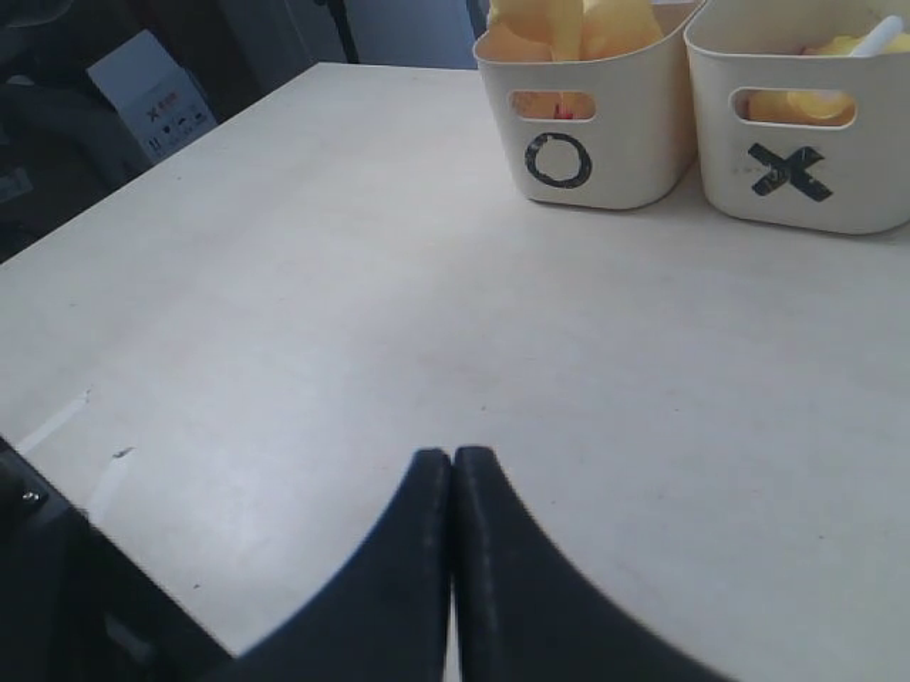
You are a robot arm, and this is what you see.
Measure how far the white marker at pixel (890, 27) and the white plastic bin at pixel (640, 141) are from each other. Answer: 7 in.
